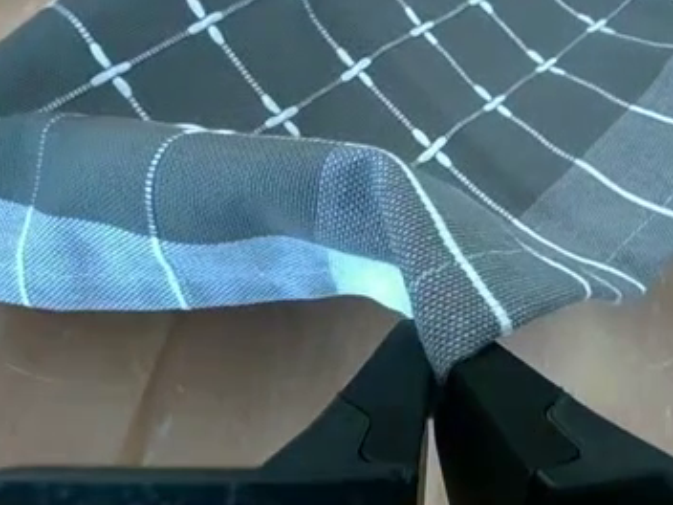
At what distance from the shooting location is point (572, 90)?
23.0cm

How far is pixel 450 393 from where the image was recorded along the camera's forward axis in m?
0.086

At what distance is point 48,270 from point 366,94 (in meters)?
0.116

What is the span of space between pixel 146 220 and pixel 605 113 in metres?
0.170

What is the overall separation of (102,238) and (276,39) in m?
0.098

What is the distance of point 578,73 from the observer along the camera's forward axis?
0.234m

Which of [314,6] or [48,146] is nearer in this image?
[48,146]

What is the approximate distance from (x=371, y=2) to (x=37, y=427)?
0.176 metres

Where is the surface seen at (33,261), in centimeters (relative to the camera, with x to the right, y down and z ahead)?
(-7.3, 0.2, 15.4)

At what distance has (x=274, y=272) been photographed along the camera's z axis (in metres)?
0.147

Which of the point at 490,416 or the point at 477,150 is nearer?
the point at 490,416

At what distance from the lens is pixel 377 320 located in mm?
197

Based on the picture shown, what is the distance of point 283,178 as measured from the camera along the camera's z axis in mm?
136

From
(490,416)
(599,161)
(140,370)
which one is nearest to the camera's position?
(490,416)

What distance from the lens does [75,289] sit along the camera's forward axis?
15.5cm

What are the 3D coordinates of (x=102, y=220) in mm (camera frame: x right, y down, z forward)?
(-55, -8, 149)

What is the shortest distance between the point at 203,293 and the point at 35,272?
0.041m

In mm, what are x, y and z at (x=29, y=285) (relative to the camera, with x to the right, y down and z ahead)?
(-75, 8, 156)

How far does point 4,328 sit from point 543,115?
0.188 m

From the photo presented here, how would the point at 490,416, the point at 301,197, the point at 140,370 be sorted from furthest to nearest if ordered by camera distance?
the point at 140,370 > the point at 301,197 > the point at 490,416

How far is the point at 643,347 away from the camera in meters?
0.209

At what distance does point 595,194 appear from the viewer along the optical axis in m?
0.206

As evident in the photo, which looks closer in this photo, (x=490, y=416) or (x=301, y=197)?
(x=490, y=416)
